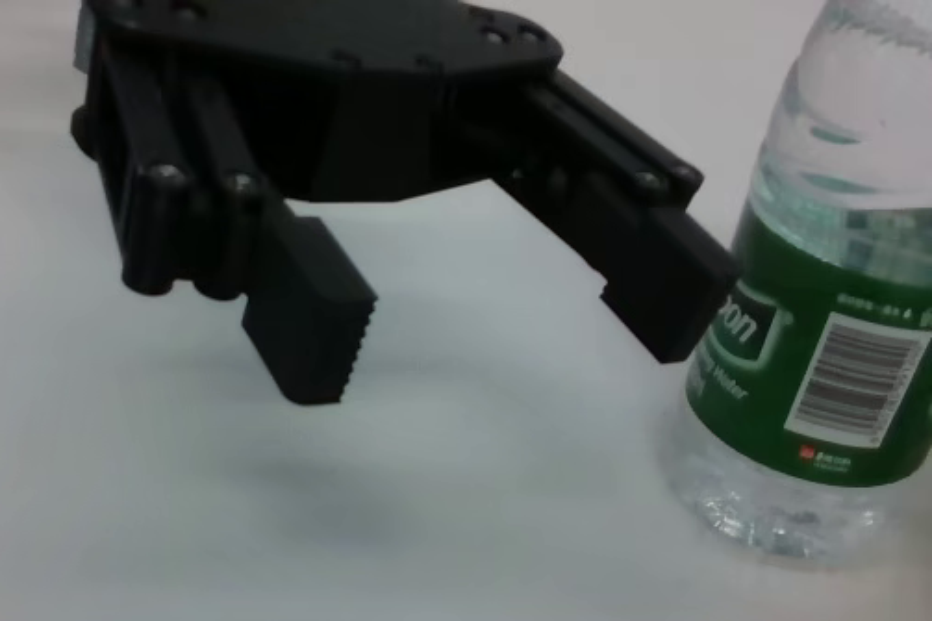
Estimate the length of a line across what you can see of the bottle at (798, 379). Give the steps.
Physical span: about 11.8 cm
Opposite edges: (798, 56), (798, 557)
Span in the image = 557 - 56 = 501 px
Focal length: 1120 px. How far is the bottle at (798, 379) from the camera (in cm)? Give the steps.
Depth = focal length * physical span / span in the image = 1120 * 11.8 / 501 = 26.4 cm
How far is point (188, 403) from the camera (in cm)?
31.2
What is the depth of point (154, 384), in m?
0.317
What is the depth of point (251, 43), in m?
0.180
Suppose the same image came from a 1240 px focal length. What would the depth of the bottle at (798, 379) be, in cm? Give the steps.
Depth = focal length * physical span / span in the image = 1240 * 11.8 / 501 = 29.2 cm
